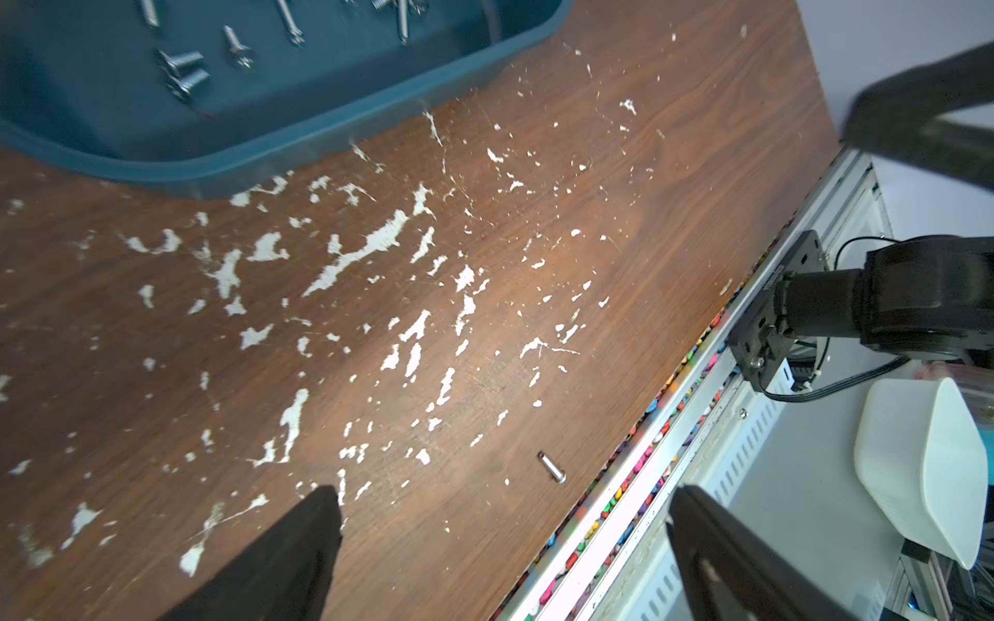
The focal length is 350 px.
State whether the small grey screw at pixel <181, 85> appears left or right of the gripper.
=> Left
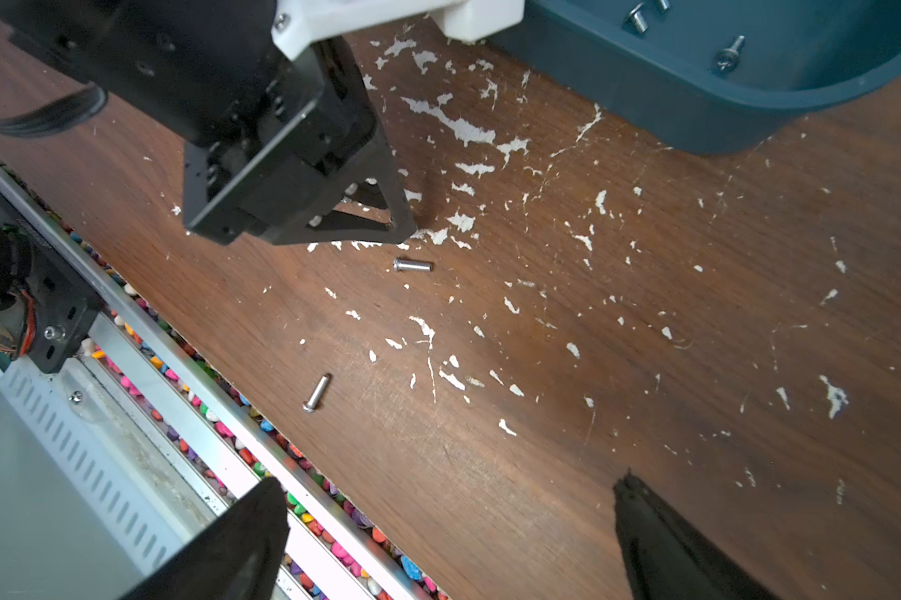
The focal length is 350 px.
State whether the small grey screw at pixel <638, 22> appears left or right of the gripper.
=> Right
